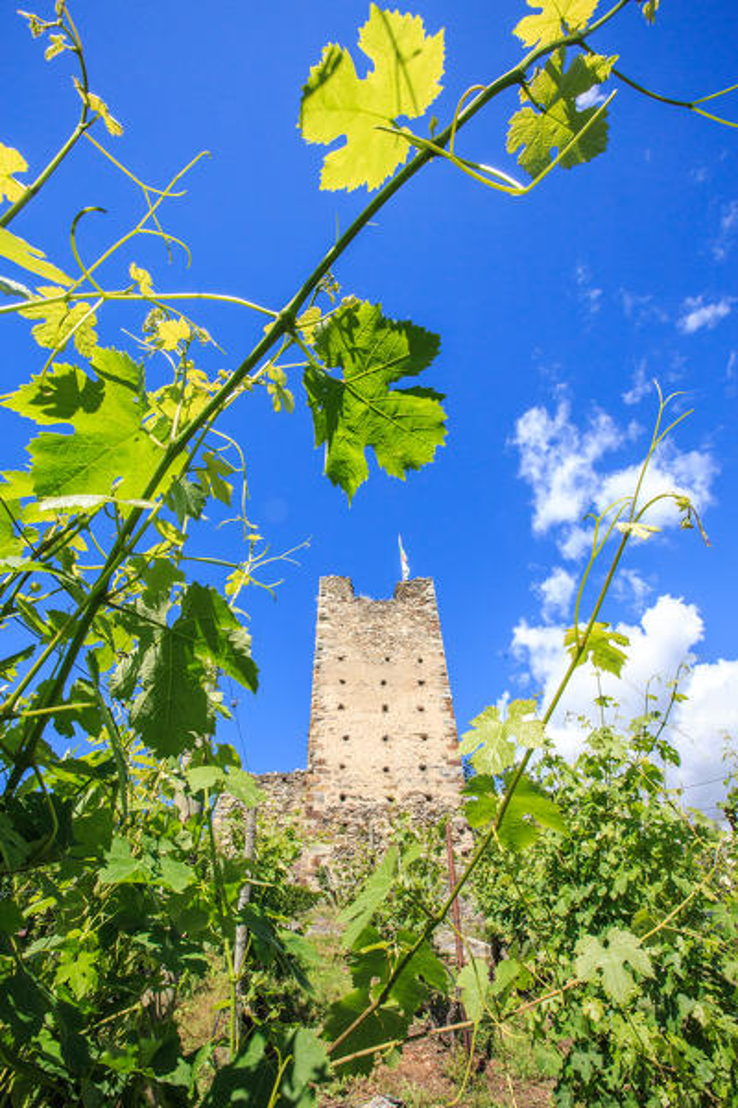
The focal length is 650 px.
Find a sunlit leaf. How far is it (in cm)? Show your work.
Position in the image: (373, 396)
Edge pixels: (364, 301), (386, 471)
Size in pixels = √((386 - 364)² + (471 - 301)²) = 171 px
True size ≈ 11.5 cm
Depth = focal length × true size / size in pixels = 650 × 11.5 / 171 = 43.7 cm
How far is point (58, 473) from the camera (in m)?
0.423
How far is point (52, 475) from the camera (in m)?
0.422
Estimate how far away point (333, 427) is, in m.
0.444
